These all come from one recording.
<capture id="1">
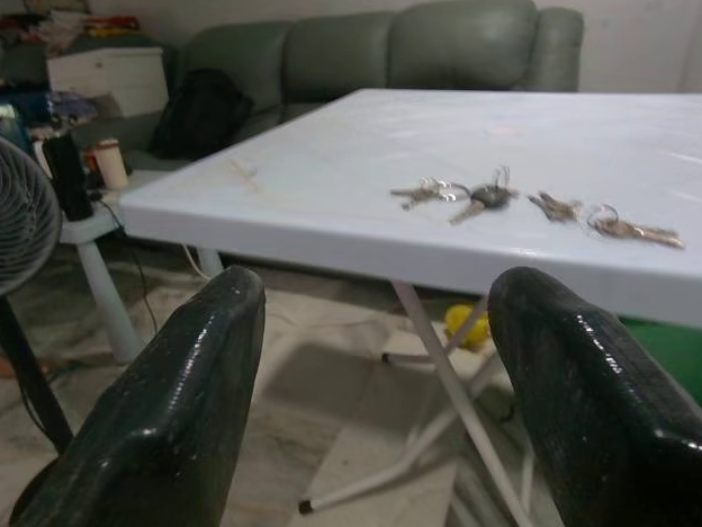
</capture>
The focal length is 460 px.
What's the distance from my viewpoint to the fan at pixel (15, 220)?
about 26.9 inches

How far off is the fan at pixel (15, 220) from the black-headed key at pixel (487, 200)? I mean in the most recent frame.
about 27.0 inches

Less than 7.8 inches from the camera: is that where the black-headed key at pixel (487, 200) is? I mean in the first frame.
no

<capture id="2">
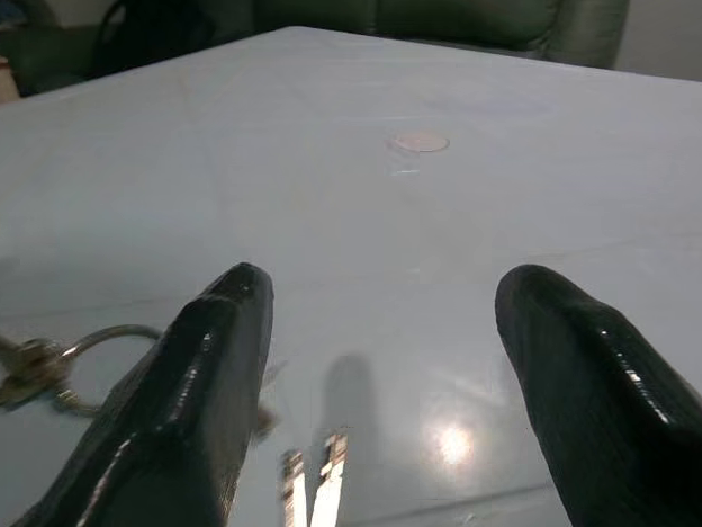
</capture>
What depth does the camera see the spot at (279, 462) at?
about 5.7 inches

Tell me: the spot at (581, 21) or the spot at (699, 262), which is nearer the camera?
the spot at (699, 262)

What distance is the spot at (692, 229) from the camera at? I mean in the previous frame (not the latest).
about 13.8 inches

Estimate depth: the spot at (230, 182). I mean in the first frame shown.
about 21.0 inches

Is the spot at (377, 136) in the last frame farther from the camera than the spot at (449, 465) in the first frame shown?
no

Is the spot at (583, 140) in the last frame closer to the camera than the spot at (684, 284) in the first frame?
no

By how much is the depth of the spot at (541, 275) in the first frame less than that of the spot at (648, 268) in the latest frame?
5.5 inches

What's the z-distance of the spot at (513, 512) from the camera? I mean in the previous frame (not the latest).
about 28.9 inches

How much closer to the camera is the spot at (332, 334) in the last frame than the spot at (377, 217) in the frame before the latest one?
8.9 inches

